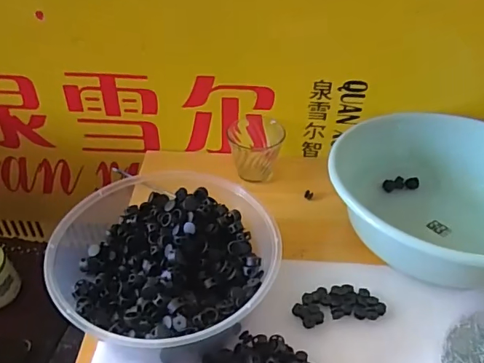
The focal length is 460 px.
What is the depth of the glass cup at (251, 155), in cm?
72.2
